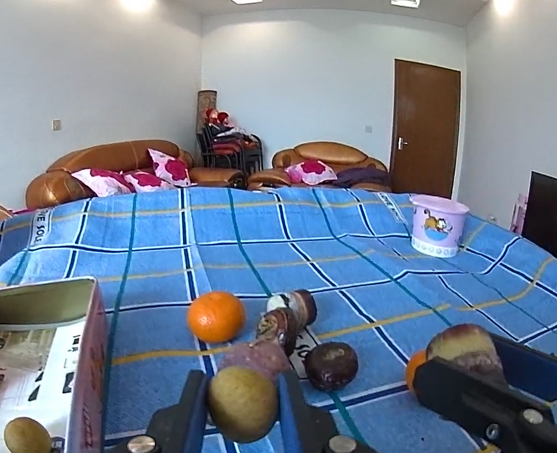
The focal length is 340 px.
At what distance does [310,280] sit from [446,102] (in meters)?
4.451

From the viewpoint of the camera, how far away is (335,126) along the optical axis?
13.894ft

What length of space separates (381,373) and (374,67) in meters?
4.506

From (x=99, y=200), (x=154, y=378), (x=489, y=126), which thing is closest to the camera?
(x=154, y=378)

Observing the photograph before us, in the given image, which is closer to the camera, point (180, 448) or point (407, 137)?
point (180, 448)

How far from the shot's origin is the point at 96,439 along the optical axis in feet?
0.458

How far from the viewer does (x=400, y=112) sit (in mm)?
4028

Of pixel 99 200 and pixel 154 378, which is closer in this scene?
pixel 154 378

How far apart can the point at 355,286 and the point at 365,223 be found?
231 millimetres

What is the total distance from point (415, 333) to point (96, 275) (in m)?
0.360

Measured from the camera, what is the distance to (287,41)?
4116 millimetres

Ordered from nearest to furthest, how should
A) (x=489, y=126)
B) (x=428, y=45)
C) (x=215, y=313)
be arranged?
(x=215, y=313) → (x=489, y=126) → (x=428, y=45)

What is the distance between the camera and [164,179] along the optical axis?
283.6 centimetres

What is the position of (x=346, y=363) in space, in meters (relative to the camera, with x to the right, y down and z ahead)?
(0.048, 0.090, 0.212)

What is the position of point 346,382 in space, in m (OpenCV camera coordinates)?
(0.048, 0.102, 0.206)

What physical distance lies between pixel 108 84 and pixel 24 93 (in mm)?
976

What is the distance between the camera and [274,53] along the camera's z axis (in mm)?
4184

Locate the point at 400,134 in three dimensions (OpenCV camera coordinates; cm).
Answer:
(157.5, -123.5, 409.1)

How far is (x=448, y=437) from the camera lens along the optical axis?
0.168m

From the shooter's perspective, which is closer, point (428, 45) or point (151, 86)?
point (151, 86)

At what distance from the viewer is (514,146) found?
278.5cm

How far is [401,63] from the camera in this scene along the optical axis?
3.871m

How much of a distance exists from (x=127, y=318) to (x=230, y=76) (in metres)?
4.666
